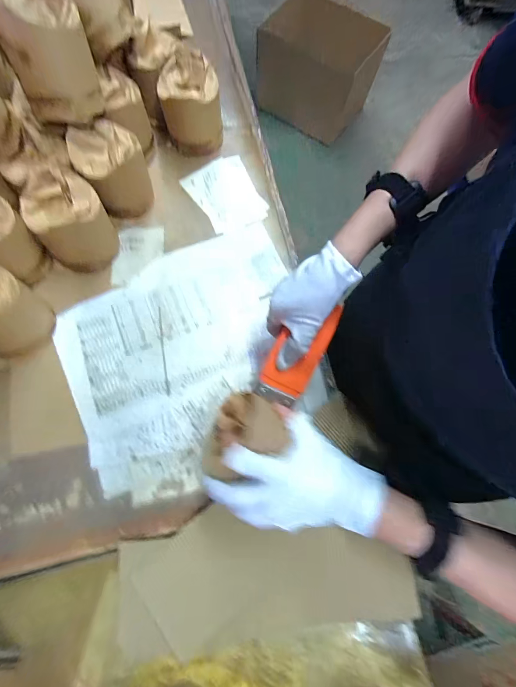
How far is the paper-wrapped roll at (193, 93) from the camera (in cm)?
55.4
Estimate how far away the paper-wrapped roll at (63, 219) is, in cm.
47.1
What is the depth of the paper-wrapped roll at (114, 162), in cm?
50.5
